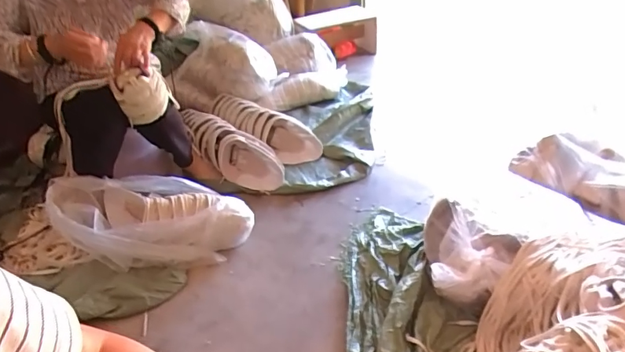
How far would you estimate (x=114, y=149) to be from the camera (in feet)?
3.762

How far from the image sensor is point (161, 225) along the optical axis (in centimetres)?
107.7

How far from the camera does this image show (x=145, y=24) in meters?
1.006

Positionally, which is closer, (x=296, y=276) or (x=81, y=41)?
(x=81, y=41)

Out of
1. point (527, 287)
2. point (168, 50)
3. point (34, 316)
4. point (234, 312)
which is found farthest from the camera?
point (168, 50)

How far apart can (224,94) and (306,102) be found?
0.314 metres

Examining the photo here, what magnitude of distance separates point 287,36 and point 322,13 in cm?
27.0

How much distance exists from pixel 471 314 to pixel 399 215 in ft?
1.146

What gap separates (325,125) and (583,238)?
33.90 inches

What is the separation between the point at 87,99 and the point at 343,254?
759 millimetres

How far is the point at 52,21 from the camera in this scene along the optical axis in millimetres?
1054

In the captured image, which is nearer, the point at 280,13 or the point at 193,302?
the point at 193,302

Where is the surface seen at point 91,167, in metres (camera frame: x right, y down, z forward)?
(-0.615, -0.025, 1.199)

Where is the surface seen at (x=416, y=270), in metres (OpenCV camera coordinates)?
(0.257, 0.231, 1.058)

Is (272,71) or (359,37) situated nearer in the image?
(272,71)

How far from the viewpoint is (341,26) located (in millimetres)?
1741

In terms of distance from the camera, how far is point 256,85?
5.013 feet

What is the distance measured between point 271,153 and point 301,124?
20.2 cm

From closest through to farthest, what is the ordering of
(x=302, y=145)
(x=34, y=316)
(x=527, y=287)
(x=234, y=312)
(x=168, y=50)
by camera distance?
(x=34, y=316)
(x=527, y=287)
(x=234, y=312)
(x=302, y=145)
(x=168, y=50)

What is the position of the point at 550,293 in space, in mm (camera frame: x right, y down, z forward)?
(453, 223, 818)

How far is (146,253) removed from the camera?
1.080 meters

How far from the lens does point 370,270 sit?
3.602 ft

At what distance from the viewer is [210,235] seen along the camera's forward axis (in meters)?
1.105
